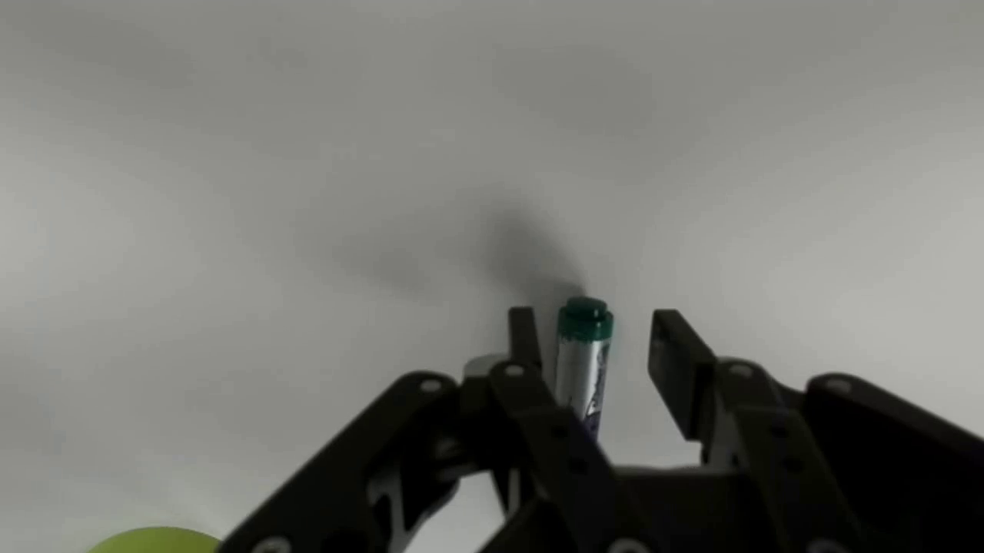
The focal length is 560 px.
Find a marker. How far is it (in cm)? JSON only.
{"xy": [583, 361], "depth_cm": 19.3}
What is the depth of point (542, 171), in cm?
19.5
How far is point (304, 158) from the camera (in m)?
0.190
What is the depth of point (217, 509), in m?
0.223
